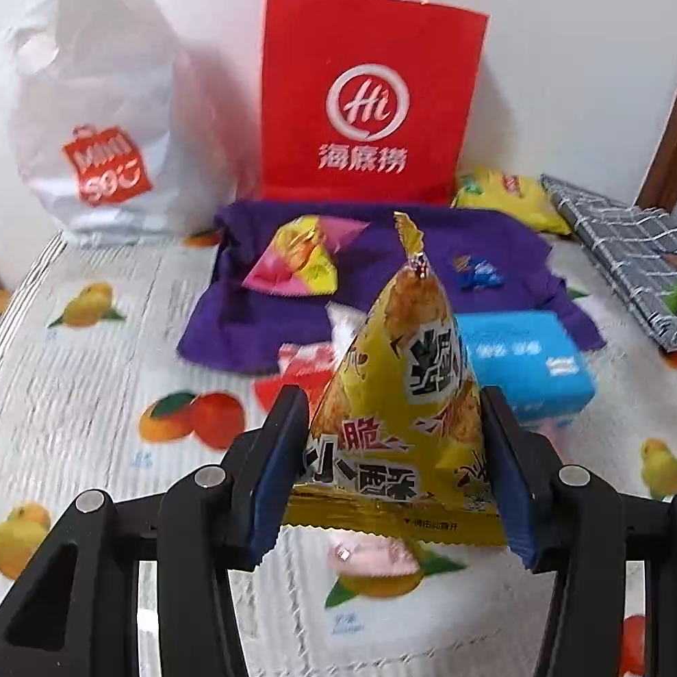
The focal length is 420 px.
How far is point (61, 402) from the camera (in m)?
0.253
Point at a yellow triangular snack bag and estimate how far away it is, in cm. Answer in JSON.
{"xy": [398, 416], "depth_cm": 8.7}
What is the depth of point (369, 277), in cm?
42.5
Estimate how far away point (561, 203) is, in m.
0.544
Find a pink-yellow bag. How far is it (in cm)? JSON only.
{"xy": [302, 262], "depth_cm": 35.9}
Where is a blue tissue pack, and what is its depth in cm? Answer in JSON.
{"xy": [525, 365], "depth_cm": 28.1}
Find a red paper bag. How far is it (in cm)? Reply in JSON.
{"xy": [367, 101], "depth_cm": 41.4}
